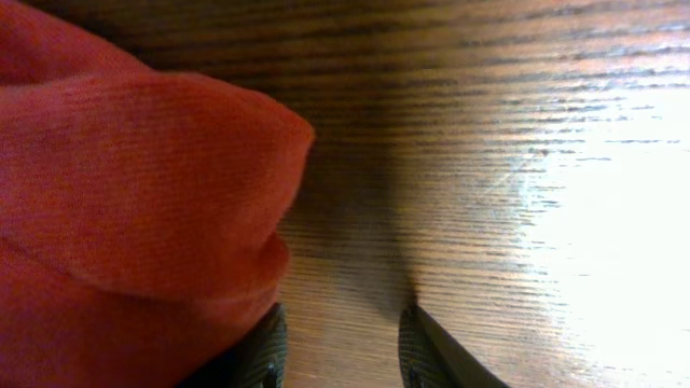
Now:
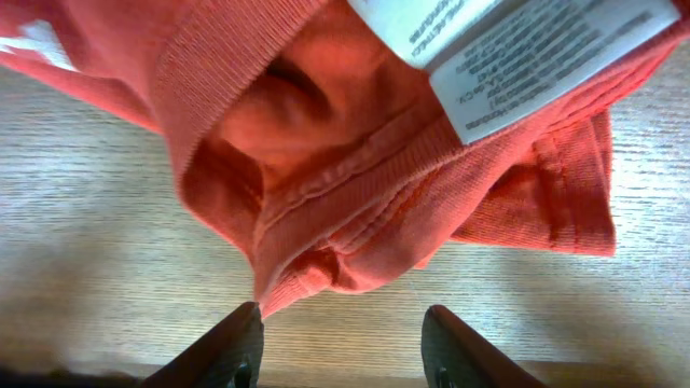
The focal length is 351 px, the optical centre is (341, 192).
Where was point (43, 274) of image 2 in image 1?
out of view
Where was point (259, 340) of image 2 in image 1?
on the gripper
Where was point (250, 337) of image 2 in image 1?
on the gripper
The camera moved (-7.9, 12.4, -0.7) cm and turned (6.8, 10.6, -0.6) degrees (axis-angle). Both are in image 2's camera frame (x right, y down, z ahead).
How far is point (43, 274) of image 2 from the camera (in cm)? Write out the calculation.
Same point in image 1: out of view, so can't triangulate
Depth by eye ≈ 18.4 cm
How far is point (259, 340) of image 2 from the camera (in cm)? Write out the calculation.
Same point in image 1: it moves with the camera, so can't triangulate
Depth by eye ≈ 9.6 cm
